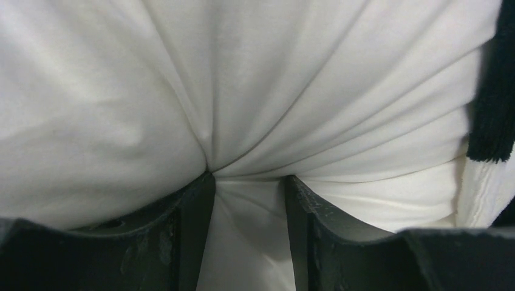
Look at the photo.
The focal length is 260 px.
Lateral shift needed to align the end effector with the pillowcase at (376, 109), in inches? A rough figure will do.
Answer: Probably 2 inches right.
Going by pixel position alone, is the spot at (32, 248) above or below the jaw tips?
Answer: In the picture, the spot at (32, 248) is below the jaw tips.
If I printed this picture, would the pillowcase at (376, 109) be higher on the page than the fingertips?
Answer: Yes.
